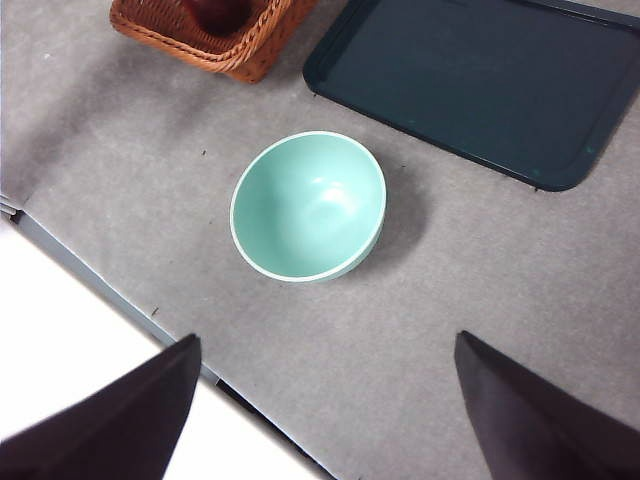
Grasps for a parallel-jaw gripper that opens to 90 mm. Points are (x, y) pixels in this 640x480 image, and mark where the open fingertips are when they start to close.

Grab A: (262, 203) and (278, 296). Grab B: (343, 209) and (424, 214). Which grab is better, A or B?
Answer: B

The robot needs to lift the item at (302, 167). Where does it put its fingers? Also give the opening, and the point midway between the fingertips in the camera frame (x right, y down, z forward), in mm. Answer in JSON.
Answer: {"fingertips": [[245, 271], [293, 232]], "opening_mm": 49, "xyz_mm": [-46, 11, 357]}

